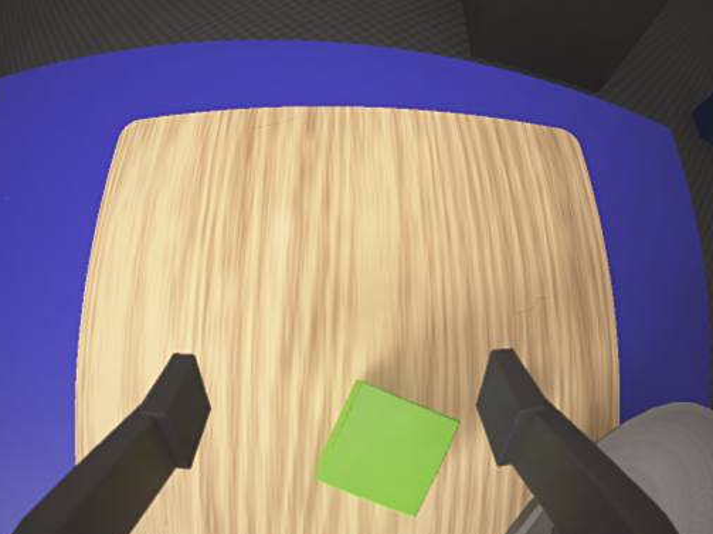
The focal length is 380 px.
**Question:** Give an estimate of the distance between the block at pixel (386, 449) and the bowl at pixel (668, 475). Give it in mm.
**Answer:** 158 mm

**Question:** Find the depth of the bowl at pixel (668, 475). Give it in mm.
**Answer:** 127 mm

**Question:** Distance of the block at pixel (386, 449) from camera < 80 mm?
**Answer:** nope

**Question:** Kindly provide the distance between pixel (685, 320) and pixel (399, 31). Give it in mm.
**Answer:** 1420 mm

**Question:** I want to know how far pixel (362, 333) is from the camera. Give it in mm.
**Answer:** 156 mm

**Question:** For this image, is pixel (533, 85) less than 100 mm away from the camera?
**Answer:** nope

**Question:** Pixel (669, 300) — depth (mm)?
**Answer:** 172 mm

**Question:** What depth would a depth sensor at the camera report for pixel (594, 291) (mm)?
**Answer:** 168 mm

